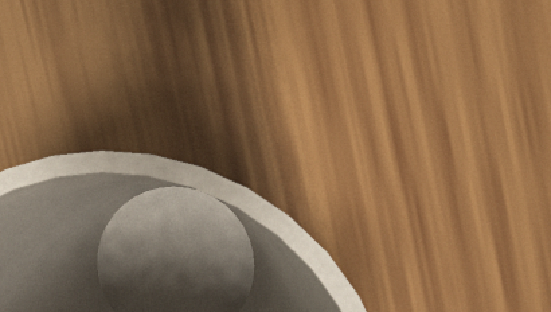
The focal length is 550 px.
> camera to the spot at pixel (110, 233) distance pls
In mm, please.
171 mm
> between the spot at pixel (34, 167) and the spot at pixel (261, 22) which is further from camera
the spot at pixel (261, 22)
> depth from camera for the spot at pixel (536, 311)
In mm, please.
188 mm
